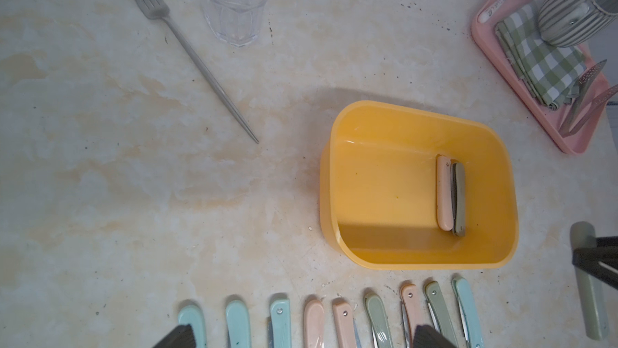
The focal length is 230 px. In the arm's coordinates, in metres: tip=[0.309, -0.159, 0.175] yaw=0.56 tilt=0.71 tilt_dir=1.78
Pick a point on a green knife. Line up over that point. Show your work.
Green knife: pixel (459, 201)
Spot straight below the gripper: (250, 274)
Error right in the picture ~ 0.280 m
Error up in the picture ~ 0.084 m
Picture right, in the arm's axes = (cos(yaw), sin(yaw)) = (cos(0.56), sin(0.56)) = (0.847, 0.531)
Picture up, in the arm's axes = (-sin(yaw), cos(yaw)) = (-0.531, 0.847)
Move = error right * picture right + error up * picture up = 0.280 * (0.847, 0.531) + 0.084 * (-0.531, 0.847) = (0.193, 0.220) m
Target = tip + move = (0.309, -0.159) + (0.193, 0.220) = (0.502, 0.061) m
Length of the move = sqrt(0.193**2 + 0.220**2) = 0.293 m
Lined up already (within 0.02 m)? 0.293 >= 0.02, so no
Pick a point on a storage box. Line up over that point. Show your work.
Storage box: pixel (379, 190)
Spot straight below the gripper: (250, 274)
Error right in the picture ~ 0.162 m
Error up in the picture ~ 0.093 m
Picture right, in the arm's axes = (cos(yaw), sin(yaw)) = (cos(0.56), sin(0.56)) = (0.847, 0.531)
Picture up, in the arm's axes = (-sin(yaw), cos(yaw)) = (-0.531, 0.847)
Move = error right * picture right + error up * picture up = 0.162 * (0.847, 0.531) + 0.093 * (-0.531, 0.847) = (0.088, 0.165) m
Target = tip + move = (0.309, -0.159) + (0.088, 0.165) = (0.397, 0.006) m
Length of the move = sqrt(0.088**2 + 0.165**2) = 0.187 m
Lined up already (within 0.02 m)? 0.187 >= 0.02, so no
